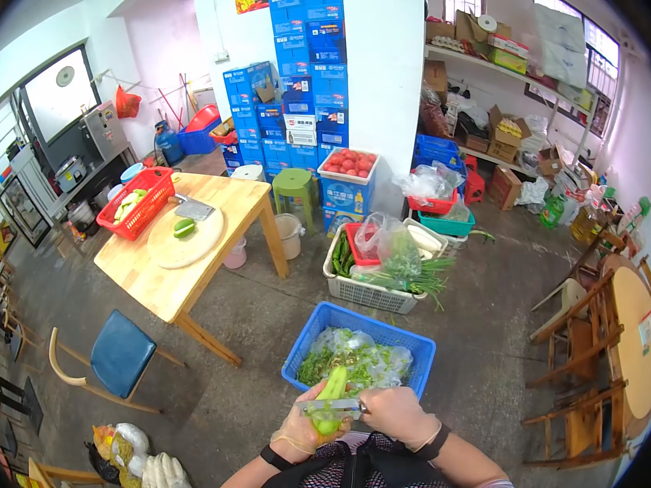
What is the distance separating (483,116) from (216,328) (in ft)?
9.357

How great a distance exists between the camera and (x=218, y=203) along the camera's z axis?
3.200ft

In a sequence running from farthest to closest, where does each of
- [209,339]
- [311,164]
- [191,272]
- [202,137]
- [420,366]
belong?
[202,137], [311,164], [420,366], [209,339], [191,272]

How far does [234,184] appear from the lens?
3.565 feet

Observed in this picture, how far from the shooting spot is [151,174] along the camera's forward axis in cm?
95.4

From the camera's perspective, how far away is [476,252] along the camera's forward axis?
5.579 feet

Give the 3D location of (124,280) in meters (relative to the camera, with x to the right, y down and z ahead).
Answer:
(-0.722, 0.128, 0.680)

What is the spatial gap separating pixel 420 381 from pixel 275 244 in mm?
981

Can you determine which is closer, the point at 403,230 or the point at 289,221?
the point at 403,230

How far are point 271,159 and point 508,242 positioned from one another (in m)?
1.983

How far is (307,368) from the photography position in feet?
3.504

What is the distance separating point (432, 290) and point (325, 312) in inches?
22.09

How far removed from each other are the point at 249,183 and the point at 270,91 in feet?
2.419

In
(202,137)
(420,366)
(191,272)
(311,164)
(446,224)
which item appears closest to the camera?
(191,272)

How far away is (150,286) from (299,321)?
85.2 centimetres

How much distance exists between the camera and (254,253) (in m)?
1.640

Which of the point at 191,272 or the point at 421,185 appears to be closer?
the point at 191,272

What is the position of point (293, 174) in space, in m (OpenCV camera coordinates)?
(-0.196, -0.436, 1.512)

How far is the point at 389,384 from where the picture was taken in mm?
1020

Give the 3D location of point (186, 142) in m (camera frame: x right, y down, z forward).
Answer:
(-1.351, -1.013, 2.036)

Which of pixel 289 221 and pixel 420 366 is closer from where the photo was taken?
pixel 420 366

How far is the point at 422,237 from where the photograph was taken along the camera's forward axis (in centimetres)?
134.5

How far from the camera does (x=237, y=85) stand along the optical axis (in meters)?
1.230
